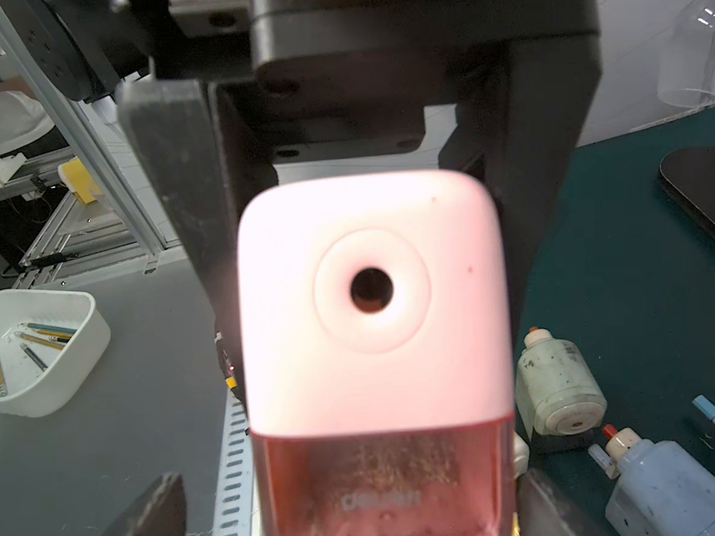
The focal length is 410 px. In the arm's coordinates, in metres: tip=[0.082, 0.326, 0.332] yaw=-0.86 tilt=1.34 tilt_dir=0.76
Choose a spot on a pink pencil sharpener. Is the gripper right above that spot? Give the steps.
Pink pencil sharpener: pixel (369, 299)
Going straight down, the gripper lands at: (348, 496)
Offset right in the image ≈ 0.012 m
Offset up in the image ≈ 0.015 m
Image right, in the arm's axes = (cos(yaw), sin(yaw)) = (cos(-0.86), sin(-0.86)) = (0.652, -0.758)
Image up, in the arm's axes = (-sin(yaw), cos(yaw)) = (0.758, 0.652)
Move = offset right × image right + offset up × image up = 0.012 × (0.652, -0.758) + 0.015 × (0.758, 0.652) = (0.019, 0.001) m
New position = tip + move = (0.082, 0.326) + (0.019, 0.001) = (0.101, 0.327) m
Distance to move = √(0.019² + 0.001²) = 0.019 m
Lined up (within 0.02 m)? 0.019 < 0.02, so yes
